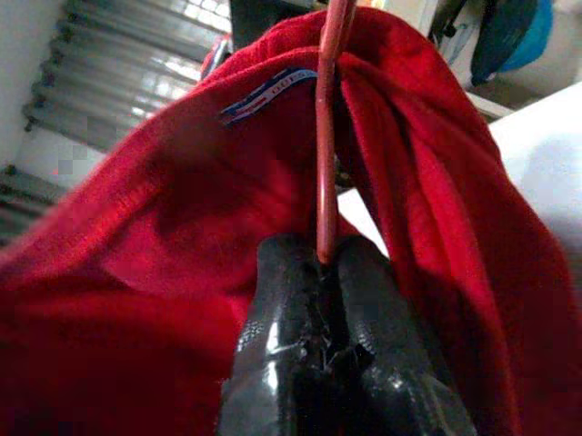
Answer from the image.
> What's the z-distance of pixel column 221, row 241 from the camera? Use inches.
4.2 inches
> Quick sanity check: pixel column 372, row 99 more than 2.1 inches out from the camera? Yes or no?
yes
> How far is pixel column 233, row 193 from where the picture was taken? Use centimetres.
10.6 centimetres
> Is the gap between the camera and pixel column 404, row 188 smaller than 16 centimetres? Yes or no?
yes
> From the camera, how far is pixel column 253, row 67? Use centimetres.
9.4 centimetres
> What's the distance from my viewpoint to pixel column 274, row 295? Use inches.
2.5 inches
